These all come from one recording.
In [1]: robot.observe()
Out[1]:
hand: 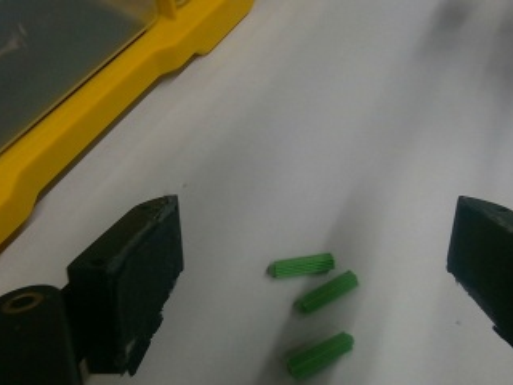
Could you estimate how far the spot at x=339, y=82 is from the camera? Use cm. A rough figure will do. Approx. 20cm
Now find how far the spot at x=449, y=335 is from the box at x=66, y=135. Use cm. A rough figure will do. Approx. 17cm
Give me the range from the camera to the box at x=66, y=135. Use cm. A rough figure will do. Approx. 14cm
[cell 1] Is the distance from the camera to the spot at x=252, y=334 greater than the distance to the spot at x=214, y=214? Nope
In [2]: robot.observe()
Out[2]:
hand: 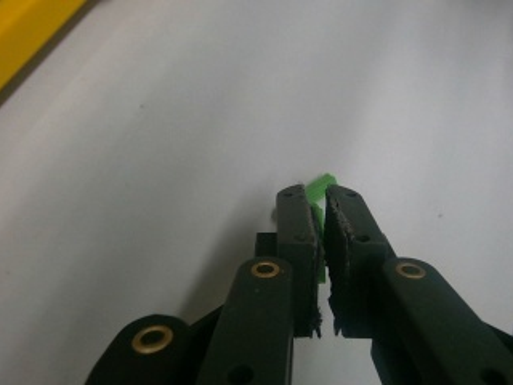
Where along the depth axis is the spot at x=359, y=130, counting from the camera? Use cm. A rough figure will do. Approx. 15cm
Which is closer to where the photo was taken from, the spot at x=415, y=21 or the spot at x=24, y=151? The spot at x=24, y=151
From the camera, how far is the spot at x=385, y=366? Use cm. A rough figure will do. Approx. 7cm
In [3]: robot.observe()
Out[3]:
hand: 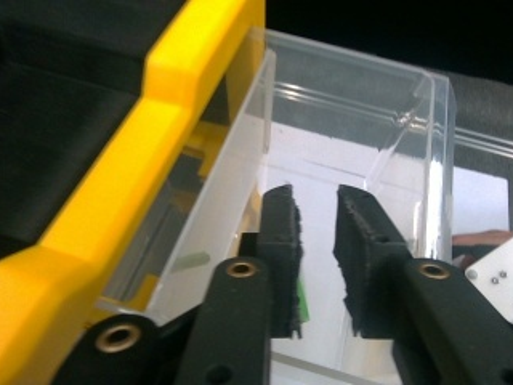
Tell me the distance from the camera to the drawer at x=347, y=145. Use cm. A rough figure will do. Approx. 18cm
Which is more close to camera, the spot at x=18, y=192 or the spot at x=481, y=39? The spot at x=18, y=192
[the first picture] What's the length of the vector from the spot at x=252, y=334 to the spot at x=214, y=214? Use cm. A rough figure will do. Approx. 5cm
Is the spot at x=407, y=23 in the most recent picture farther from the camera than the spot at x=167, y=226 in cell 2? Yep
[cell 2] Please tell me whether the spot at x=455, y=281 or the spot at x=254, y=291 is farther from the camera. The spot at x=455, y=281
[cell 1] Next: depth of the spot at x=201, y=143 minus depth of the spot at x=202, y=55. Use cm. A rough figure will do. Approx. -3cm
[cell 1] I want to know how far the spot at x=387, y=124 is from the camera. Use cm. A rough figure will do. Approx. 18cm
